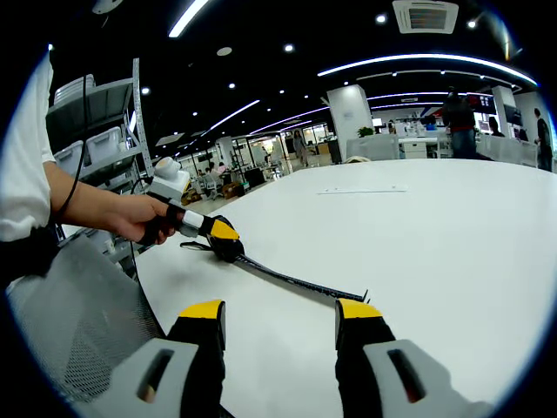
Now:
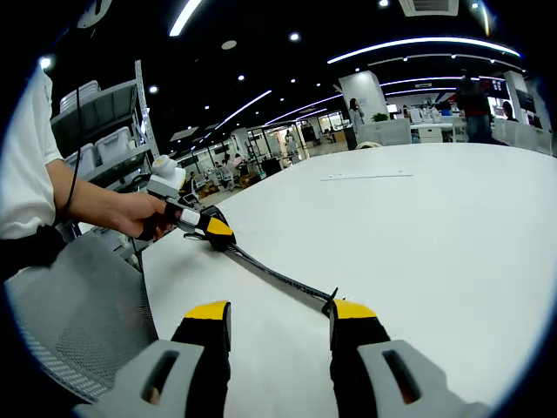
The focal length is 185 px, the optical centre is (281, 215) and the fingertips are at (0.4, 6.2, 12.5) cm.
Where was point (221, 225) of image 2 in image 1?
[226, 228]
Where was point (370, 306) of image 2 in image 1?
[376, 307]
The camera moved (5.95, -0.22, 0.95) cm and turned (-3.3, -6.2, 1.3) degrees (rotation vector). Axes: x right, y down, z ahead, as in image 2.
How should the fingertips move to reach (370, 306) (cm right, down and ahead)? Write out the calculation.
Same point in image 1: (376, 307)
Lens distortion: too large to triangulate
Depth ≈ 13.9 cm
Right of the camera ≈ 8.1 cm
Down from the camera ≈ 8.3 cm
Offset = (right, down, depth) - fingertips = (8.1, 8.3, 13.9) - (0.4, 6.2, 12.5) = (7.7, 2.1, 1.4) cm
Is that point where the fingertips would close? no
